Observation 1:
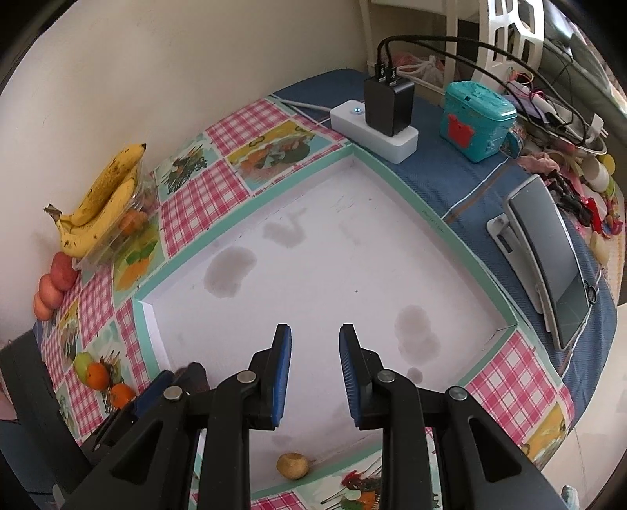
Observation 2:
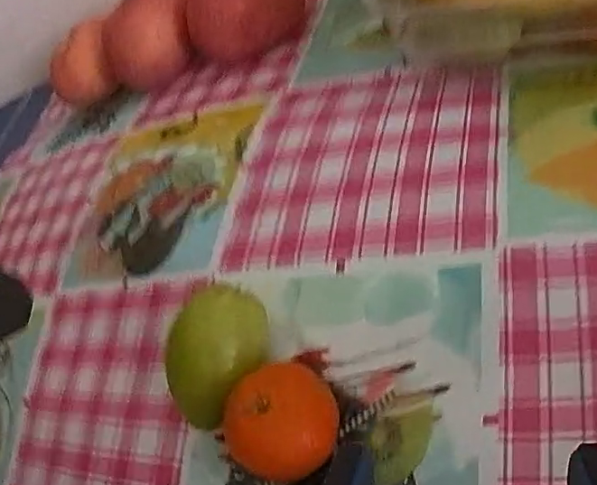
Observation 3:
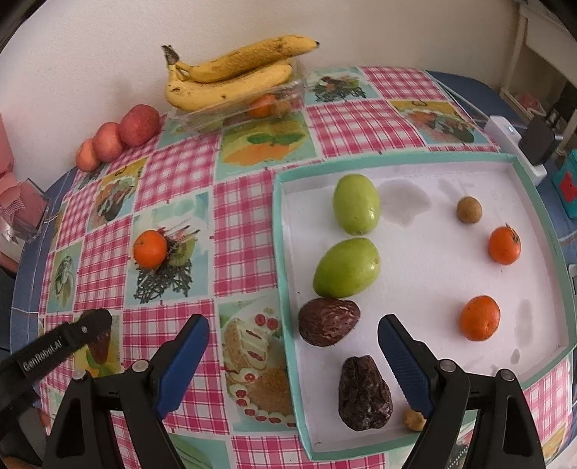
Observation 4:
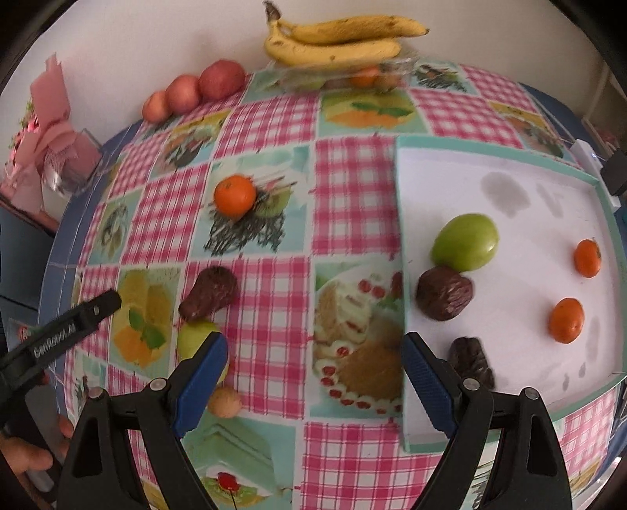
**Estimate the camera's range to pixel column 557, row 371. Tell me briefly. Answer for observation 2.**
Somewhere near 6.3 inches.

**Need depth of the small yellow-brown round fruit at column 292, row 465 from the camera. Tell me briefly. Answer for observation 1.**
I'd estimate 5.3 inches.

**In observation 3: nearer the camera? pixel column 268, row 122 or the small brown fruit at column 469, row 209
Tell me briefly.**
The small brown fruit at column 469, row 209 is the nearer one.

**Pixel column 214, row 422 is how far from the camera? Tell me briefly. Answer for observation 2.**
Close to 7.5 inches.

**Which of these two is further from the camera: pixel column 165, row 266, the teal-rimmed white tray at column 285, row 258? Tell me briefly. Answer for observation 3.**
My answer is pixel column 165, row 266.

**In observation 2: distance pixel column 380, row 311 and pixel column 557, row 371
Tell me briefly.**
Around 2.7 inches.

